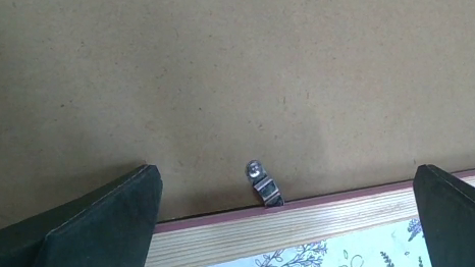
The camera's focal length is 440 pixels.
1. State the lateral offset of the plain brown board @ (339, 22) with respect to the gripper tips. Answer in inches.
Right: 0.9 inches
2. Fingertips to the small metal clip @ (267, 191), what's the distance, in inches?
Around 1.4 inches
3. How far forward is the plain brown board @ (339, 22), measured from the fingertips along where the gripper points, in inches?
Around 3.0 inches
